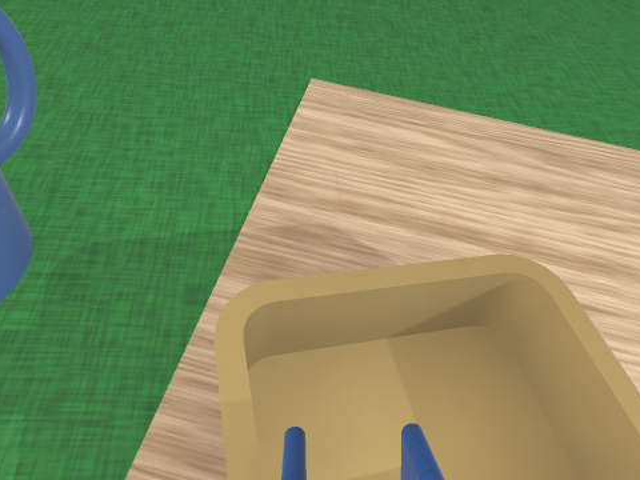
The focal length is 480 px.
is the tray at (438, 368) further away than 26 cm from cam
[A] No
[B] Yes
=> [A]
What's the distance from my viewpoint to pixel (300, 374)?
[A] 15.8 cm
[B] 8.4 cm
=> [A]
camera to pixel (586, 134) longer than camera to pixel (267, 332)?
[A] Yes
[B] No
=> [A]
Tell me the distance between the tray at (438, 368) and pixel (300, 374).
[A] 10.2 cm
[B] 22.2 cm
[C] 4.7 cm
=> [C]
From this vantage point, how far off is pixel (62, 394)?
[A] 3.6 cm
[B] 14.8 cm
[C] 7.3 cm
=> [B]
Please report the distance between the lens and pixel (492, 399).
[A] 30.3 cm
[B] 16.0 cm
=> [B]
